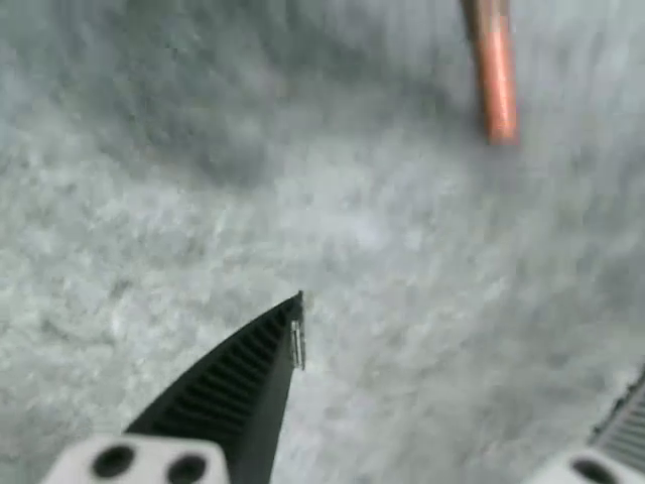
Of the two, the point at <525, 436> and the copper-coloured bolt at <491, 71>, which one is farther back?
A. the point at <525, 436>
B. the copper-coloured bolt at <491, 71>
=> A
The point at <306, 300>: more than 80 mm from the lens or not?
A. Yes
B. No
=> A
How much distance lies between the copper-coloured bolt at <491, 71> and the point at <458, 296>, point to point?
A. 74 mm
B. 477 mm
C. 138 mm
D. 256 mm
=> A
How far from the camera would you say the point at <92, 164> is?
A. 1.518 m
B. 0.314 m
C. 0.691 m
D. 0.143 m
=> D
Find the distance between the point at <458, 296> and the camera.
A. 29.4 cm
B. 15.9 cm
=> B
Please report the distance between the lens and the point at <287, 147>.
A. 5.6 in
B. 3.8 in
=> A
